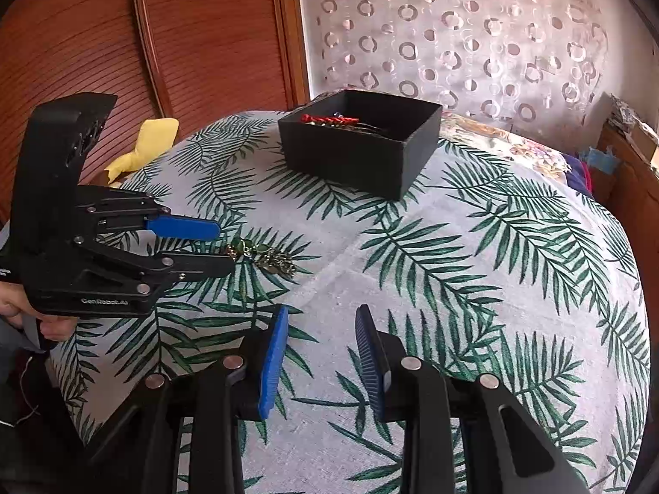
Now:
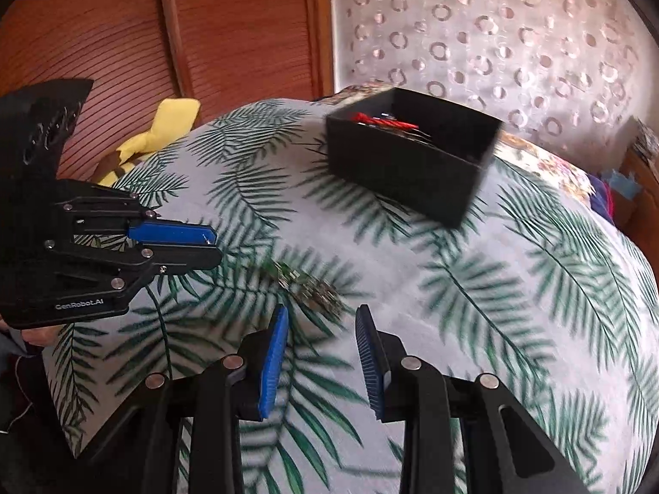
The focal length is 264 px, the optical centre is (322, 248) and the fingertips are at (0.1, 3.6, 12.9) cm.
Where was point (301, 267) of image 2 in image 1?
[262, 241]
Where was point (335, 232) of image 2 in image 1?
[291, 214]
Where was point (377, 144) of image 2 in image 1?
[322, 138]
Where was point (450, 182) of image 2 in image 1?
[384, 161]
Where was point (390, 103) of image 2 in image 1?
[343, 104]
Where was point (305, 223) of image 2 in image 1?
[267, 210]
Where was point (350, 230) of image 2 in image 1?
[303, 211]
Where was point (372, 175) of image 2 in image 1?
[321, 165]
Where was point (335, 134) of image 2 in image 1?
[286, 135]
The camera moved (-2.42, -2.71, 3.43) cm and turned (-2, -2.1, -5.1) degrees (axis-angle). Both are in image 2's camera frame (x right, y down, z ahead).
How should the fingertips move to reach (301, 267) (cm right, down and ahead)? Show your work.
Match in image 1: (262, 241)
Lens distortion: small
Without the rotation = (262, 241) rotated by (2, 2.1, 5.1) degrees = (273, 227)
Parallax in y = 227 − 267 = -40 px
Pixels from centre = 227 − 248 = -21 px
Depth = (focal length × move down − pixels from centre × move ahead) ÷ parallax = (264 × (-2.71) − (-21) × 3.43) ÷ (-40) = (-715.44 − (-72.03)) ÷ (-40) = -643.41 ÷ (-40) = 16.1 cm
Right of the camera = (x − centre x) × depth ÷ focal length = (301 − 322) × 16.1 ÷ 264 = -1.3 cm
Down from the camera = (y − centre y) × depth ÷ focal length = (267 − 248) × 16.1 ÷ 264 = 1.2 cm
Offset = (right, down, depth) − fingertips = (-1.3, 1.2, 16.1) − (0.1, 3.6, 12.9) = (-1.4, -2.4, 3.2) cm
Between the fingers? no
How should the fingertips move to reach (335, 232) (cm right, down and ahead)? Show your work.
Match in image 1: (291, 214)
Lens distortion: small
Without the rotation = (291, 214) rotated by (2, 2.1, 5.1) degrees = (304, 203)
Parallax in x = 304 − 335 = -31 px
Pixels from centre = 304 − 322 = -18 px
Depth = (focal length × move right − pixels from centre × move ahead) ÷ parallax = (264 × (-2.42) − (-18) × 3.43) ÷ (-31) = (-638.88 − (-61.74)) ÷ (-31) = -577.14 ÷ (-31) = 18.6 cm
Right of the camera = (x − centre x) × depth ÷ focal length = (335 − 322) × 18.6 ÷ 264 = 0.9 cm
Down from the camera = (y − centre y) × depth ÷ focal length = (232 − 248) × 18.6 ÷ 264 = -1.1 cm
Offset = (right, down, depth) − fingertips = (0.9, -1.1, 18.6) − (0.1, 3.6, 12.9) = (0.8, -4.7, 5.7) cm
Between the fingers? no
